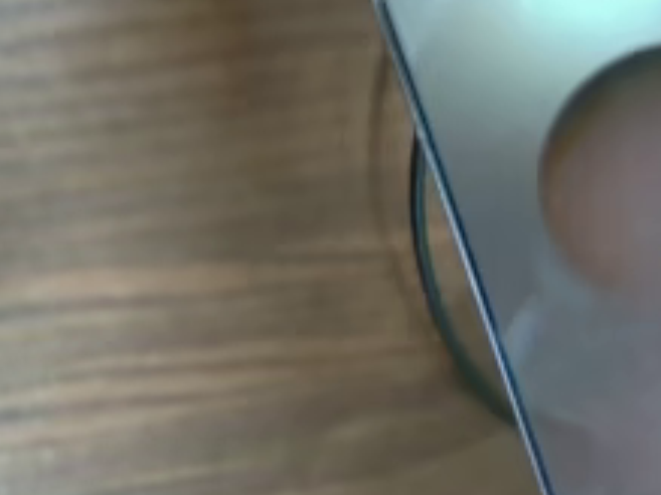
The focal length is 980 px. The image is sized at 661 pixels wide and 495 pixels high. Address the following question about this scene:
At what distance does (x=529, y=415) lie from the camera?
19.2cm

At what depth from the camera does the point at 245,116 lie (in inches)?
11.33

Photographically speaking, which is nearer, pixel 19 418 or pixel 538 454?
pixel 538 454

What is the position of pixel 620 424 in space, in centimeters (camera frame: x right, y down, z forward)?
(5.5, 3.4, 19.1)

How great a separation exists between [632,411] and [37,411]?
165 millimetres

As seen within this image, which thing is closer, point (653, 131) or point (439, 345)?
point (653, 131)

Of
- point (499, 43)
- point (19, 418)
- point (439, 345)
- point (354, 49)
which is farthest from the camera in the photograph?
point (439, 345)

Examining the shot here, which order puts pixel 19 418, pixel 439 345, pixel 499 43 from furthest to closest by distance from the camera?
pixel 439 345, pixel 19 418, pixel 499 43

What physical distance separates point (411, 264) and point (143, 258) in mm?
99

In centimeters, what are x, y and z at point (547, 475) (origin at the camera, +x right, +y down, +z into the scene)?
(4.2, 4.5, 19.5)

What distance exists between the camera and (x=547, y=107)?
177mm

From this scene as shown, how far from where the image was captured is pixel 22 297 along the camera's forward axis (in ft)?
0.863

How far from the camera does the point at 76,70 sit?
257 millimetres

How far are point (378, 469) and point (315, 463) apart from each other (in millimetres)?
29

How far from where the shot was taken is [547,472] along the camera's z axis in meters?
0.195

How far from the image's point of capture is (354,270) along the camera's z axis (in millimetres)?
324

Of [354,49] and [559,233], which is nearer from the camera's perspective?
[559,233]

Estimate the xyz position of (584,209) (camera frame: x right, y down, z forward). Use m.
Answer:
(0.045, -0.007, 0.181)

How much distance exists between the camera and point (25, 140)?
0.831 ft

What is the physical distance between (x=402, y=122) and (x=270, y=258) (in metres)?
0.062

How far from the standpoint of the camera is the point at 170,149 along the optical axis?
0.277m

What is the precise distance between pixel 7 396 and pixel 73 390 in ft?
0.064

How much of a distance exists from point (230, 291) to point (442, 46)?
14.2 centimetres
